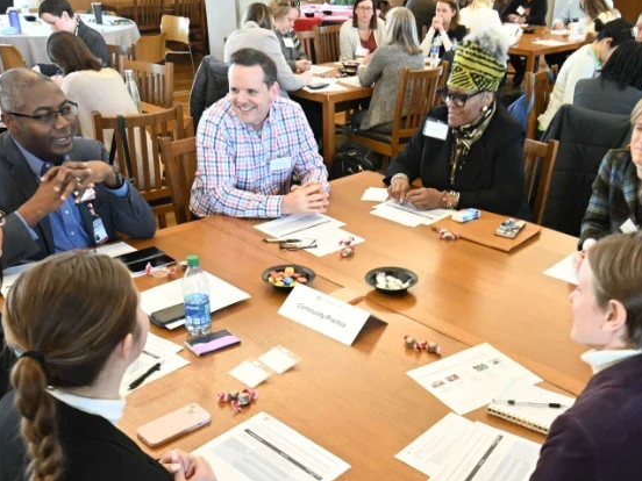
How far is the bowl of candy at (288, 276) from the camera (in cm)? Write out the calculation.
Edge pixels: (263, 280), (315, 275)
Actual size parallel to the image plane ≈ 16.4 cm
Apparent size = √((315 - 263)² + (280 - 275)²) = 52 px
Focal length ≈ 670 px
Distance = focal length · actual size / apparent size = 670 · 16.4 / 52 = 211.3 cm
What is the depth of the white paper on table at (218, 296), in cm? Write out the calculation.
Edge pixels: (153, 323), (240, 289)
Actual size parallel to the image plane ≈ 27.9 cm
Apparent size = √((240 - 153)² + (323 - 289)²) = 93 px
Distance = focal length · actual size / apparent size = 670 · 27.9 / 93 = 201.0 cm
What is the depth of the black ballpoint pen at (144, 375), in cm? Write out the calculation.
Edge pixels: (128, 390), (160, 364)
Actual size parallel to the image plane ≈ 10.1 cm
Apparent size = √((160 - 128)² + (390 - 364)²) = 41 px
Distance = focal length · actual size / apparent size = 670 · 10.1 / 41 = 165.0 cm
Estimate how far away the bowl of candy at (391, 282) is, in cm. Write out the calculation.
Edge pixels: (364, 280), (417, 280)
Actual size parallel to the image plane ≈ 16.4 cm
Apparent size = 417 - 364 = 53 px
Distance = focal length · actual size / apparent size = 670 · 16.4 / 53 = 207.3 cm
